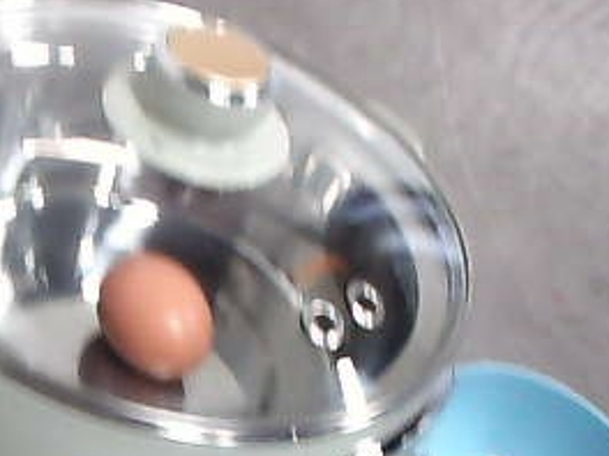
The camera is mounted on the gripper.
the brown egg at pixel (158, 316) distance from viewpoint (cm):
43.5
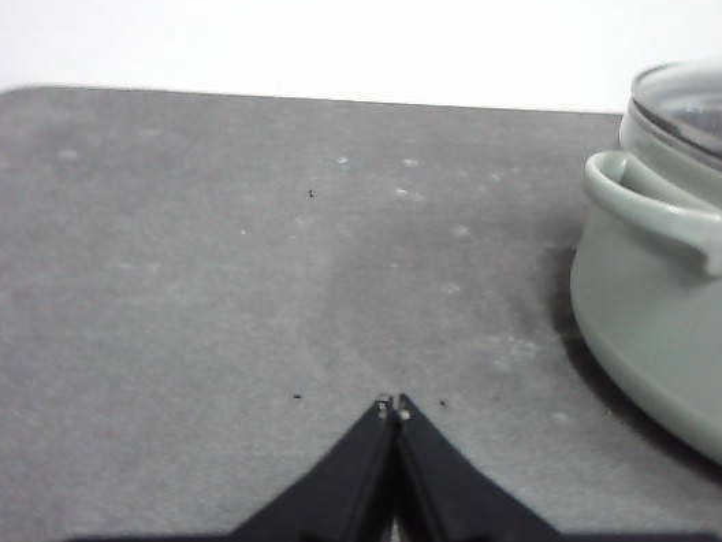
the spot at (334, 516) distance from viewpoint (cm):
8.2
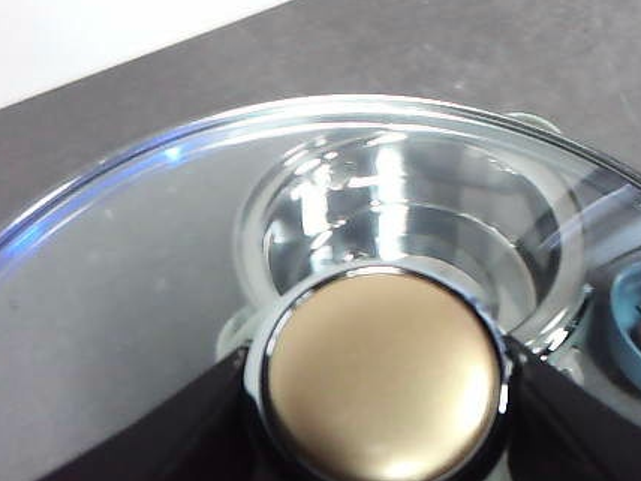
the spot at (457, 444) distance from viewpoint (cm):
9.4
